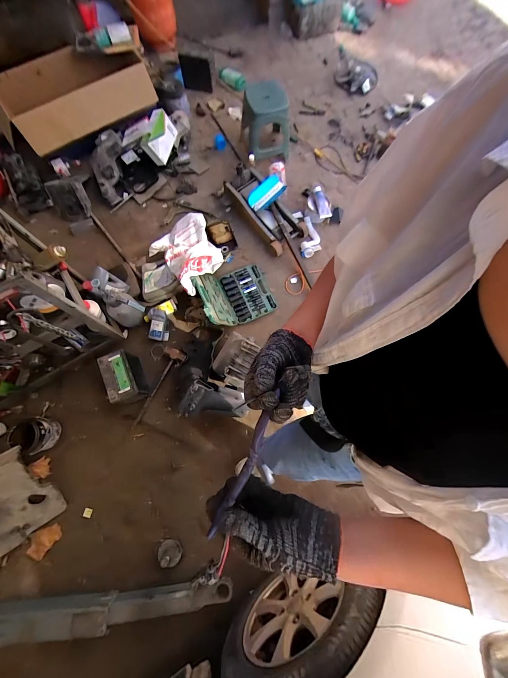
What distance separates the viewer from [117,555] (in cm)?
120.5

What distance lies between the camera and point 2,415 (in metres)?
1.307

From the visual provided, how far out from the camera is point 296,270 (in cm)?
159.0

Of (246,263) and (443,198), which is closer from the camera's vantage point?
(443,198)

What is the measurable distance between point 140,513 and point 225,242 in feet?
4.988

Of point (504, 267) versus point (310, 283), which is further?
point (310, 283)

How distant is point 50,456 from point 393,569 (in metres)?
1.582

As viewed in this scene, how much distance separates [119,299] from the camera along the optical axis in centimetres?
127.3

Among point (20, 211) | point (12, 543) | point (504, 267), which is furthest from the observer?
point (20, 211)

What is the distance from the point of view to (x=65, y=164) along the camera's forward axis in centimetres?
173.5

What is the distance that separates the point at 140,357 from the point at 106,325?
0.902ft

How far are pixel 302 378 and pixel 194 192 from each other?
181.8 centimetres

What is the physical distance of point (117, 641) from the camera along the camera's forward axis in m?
1.161

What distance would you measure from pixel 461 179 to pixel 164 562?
60.06 inches

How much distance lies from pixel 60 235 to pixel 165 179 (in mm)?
755

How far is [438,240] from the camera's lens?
0.640 ft

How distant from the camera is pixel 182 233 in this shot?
1.447 metres

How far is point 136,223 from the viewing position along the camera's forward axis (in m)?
1.705

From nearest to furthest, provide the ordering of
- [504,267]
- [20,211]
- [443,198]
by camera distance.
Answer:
[504,267]
[443,198]
[20,211]

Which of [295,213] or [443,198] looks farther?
[295,213]

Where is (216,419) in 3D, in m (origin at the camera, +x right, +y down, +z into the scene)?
(-0.188, 0.401, 1.315)

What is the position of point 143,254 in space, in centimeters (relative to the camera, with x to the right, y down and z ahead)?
(-71.4, -54.2, 169.1)

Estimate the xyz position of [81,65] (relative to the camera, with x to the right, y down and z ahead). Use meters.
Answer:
(-1.026, -1.629, 1.562)
